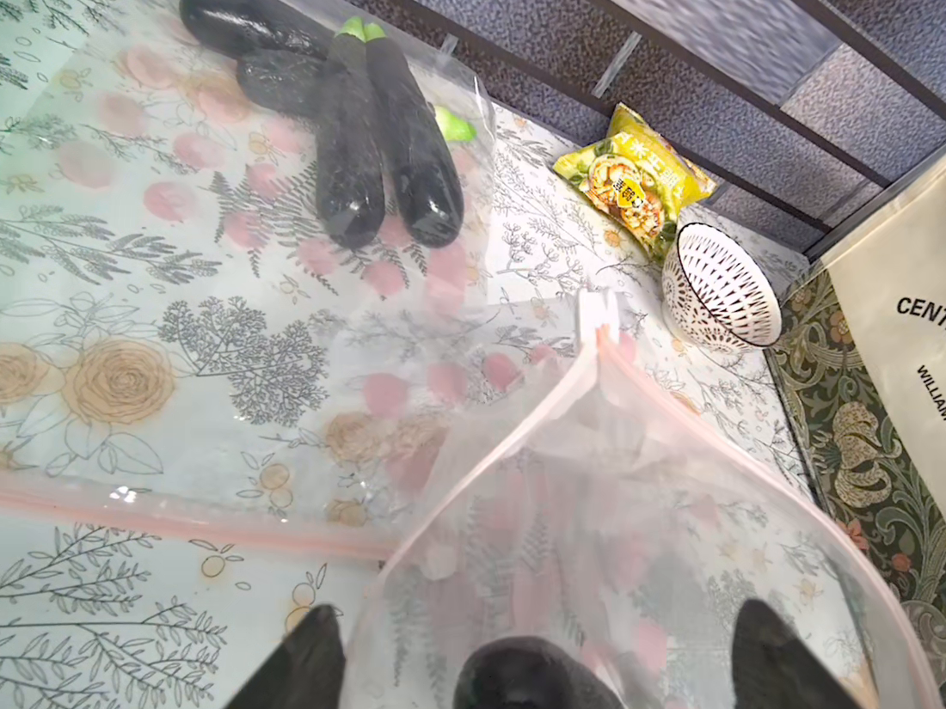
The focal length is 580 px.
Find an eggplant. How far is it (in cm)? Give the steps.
Location: (415, 154)
Edges: (374, 25), (446, 245)
Size in pixels = √((446 − 374)² + (245 − 25)²) = 231 px
Real size ≈ 15.5 cm
Depth = focal length × real size ÷ size in pixels = 580 × 15.5 ÷ 231 = 38.9 cm
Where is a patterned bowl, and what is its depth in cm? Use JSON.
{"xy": [731, 278], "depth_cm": 51.8}
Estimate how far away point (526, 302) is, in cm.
42.5
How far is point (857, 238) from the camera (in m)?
0.502
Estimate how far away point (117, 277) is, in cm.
28.1
